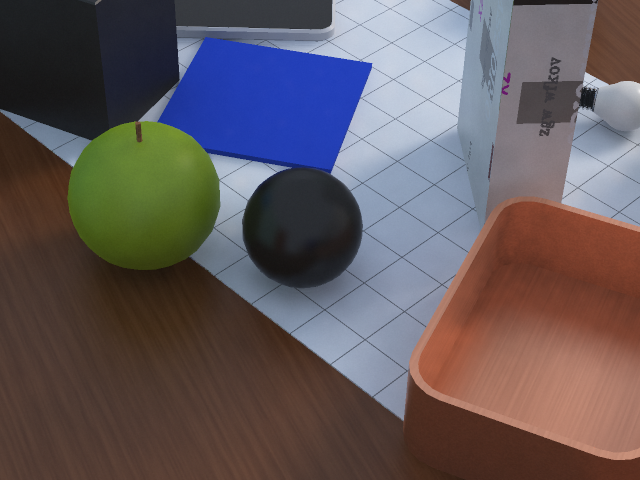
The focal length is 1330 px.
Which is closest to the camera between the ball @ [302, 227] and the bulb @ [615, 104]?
The ball
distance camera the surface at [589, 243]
62.1 cm
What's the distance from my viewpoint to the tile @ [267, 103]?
73.8 cm
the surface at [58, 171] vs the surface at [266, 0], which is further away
The surface at [266, 0]
